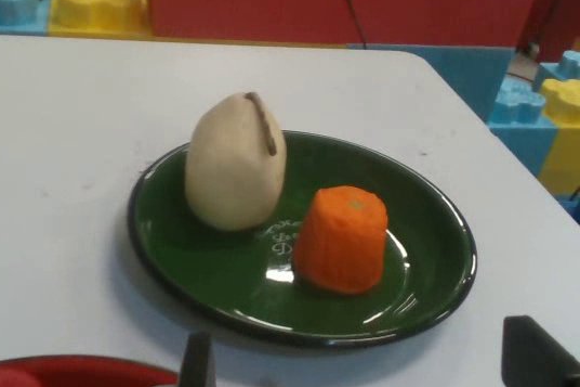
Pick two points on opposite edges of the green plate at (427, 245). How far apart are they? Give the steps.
Physical size ≈ 21.4 cm
Edge pixels: (129, 208), (475, 270)
Size in pixels = √((475 - 129)² + (270 - 208)²) = 352 px
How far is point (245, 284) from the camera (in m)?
0.412
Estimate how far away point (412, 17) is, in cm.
101.5
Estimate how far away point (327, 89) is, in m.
0.660
